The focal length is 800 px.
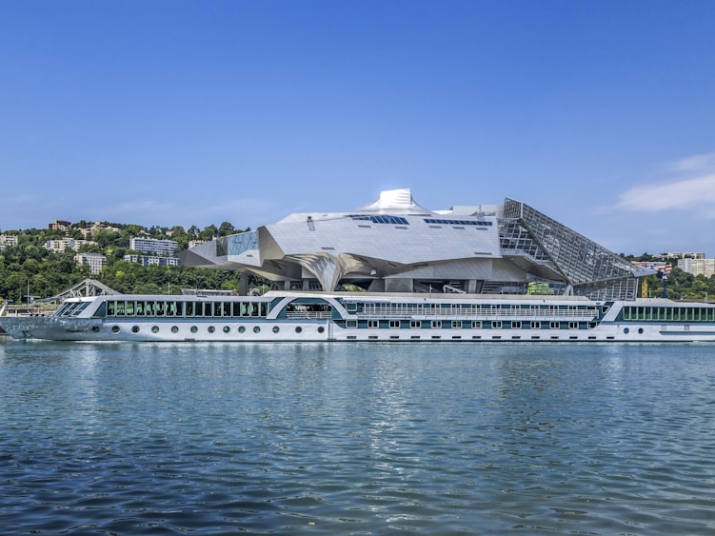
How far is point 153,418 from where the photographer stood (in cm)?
2219

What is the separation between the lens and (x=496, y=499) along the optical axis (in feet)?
45.7

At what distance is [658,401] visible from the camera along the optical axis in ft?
91.4

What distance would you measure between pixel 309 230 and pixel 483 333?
18160 mm

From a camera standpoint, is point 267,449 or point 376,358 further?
point 376,358

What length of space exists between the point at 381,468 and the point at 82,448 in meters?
6.85

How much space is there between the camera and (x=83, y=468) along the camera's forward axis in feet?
51.1

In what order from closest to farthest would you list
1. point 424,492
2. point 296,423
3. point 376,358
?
point 424,492
point 296,423
point 376,358

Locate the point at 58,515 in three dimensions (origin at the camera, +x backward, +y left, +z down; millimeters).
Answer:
(-12257, 4683, 3882)

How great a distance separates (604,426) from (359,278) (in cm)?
5838

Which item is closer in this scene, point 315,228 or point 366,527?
point 366,527

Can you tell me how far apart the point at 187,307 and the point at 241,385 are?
30.6 metres

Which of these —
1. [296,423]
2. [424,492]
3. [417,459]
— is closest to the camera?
[424,492]

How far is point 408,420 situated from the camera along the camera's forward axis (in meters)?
22.5

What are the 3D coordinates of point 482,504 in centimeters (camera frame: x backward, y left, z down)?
(-1361, -210, 398)

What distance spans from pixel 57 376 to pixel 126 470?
20073mm

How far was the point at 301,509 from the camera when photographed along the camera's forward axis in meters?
13.0

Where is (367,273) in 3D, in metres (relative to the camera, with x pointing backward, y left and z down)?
(-78.87, -0.92, 0.57)

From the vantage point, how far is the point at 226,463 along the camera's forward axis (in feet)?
53.7

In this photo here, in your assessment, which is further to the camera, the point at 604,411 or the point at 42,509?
the point at 604,411

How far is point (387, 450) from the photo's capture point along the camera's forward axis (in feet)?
59.0

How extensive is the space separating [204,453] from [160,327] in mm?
43524

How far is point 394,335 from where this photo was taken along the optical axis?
212ft
